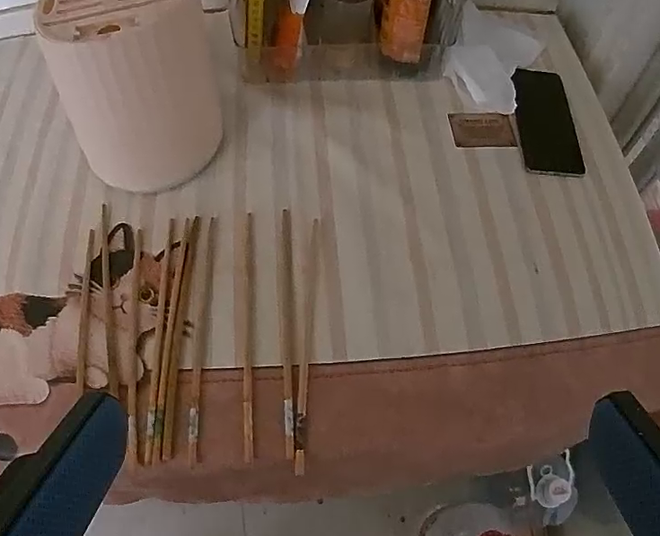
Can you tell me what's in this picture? Several thin wooden sticks that look like chopsticks lie on a striped table covering with a cat design, near a pale round container, a clear organizer, a crumpled white tissue, a small brown card-like piece and a black phone, with two dark gripper fingers at the bottom.
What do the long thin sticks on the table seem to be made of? They seem to be made of wood or bamboo.
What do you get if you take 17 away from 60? Taking 17 away from 60 leaves 43.
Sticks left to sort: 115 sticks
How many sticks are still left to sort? There are 115 sticks left to sort.
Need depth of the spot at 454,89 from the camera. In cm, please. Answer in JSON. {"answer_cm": 64.0}
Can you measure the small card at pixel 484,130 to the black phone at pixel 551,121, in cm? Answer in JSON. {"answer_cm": 9.1}
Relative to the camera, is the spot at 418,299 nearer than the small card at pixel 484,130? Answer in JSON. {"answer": true}
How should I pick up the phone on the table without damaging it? Grip it gently by its side edges and avoid pressing on the screen.
